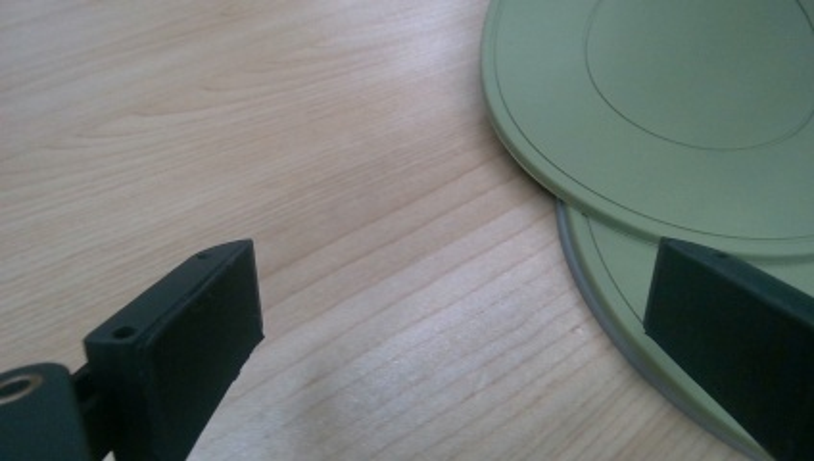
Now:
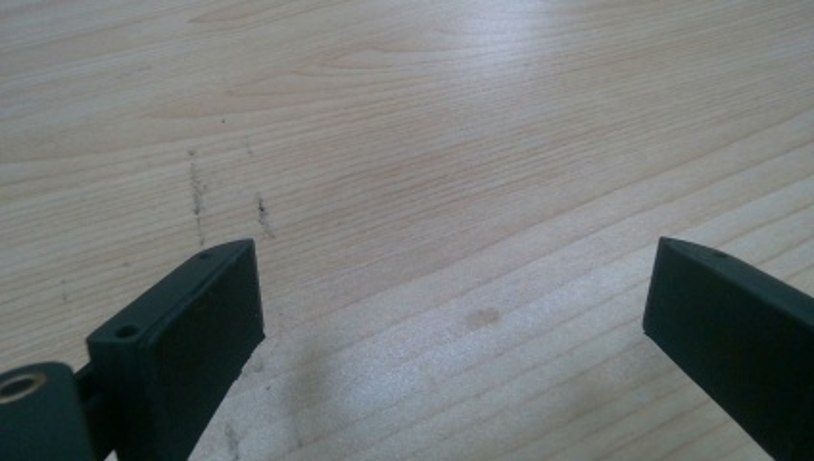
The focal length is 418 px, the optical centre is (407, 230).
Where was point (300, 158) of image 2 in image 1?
[33, 240]
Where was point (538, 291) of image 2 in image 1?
hidden
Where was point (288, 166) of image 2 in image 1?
[19, 249]
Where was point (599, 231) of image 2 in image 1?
[318, 282]
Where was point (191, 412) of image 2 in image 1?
on the gripper
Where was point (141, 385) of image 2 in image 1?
on the gripper
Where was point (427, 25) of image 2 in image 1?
[192, 84]
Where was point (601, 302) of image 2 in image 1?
[305, 357]
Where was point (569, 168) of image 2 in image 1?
[301, 219]
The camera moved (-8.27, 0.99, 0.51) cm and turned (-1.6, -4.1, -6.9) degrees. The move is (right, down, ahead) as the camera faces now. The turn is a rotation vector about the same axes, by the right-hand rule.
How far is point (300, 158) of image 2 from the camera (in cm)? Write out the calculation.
Same point in image 1: (33, 240)
Lens distortion: small
Corrected for the turn = (33, 240) rotated by (1.6, 4.1, 6.9) degrees = (85, 187)
Shift in x = 85 − 300 = -215 px
Pixels from centre = 85 − 407 = -322 px
Depth = (focal length × move right − pixels from centre × move ahead) ÷ shift = (418 × (-8.27) − (-322) × 0.51) ÷ (-215) = (-3456.86 − (-164.22)) ÷ (-215) = -3292.64 ÷ (-215) = 15.3 cm
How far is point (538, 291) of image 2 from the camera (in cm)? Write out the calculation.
Same point in image 1: hidden, so can't triangulate
Estimated depth ≈ 12.4 cm
